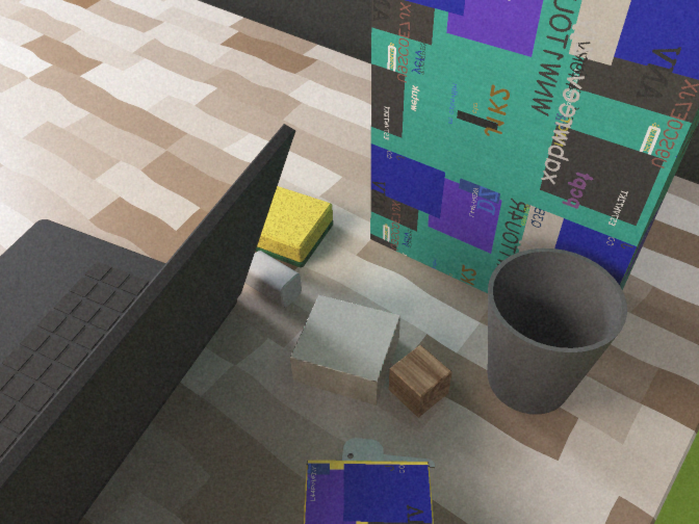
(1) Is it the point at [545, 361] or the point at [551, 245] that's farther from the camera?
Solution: the point at [551, 245]
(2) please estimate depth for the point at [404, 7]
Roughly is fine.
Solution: ~40 cm
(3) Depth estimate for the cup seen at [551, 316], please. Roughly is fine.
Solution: ~47 cm
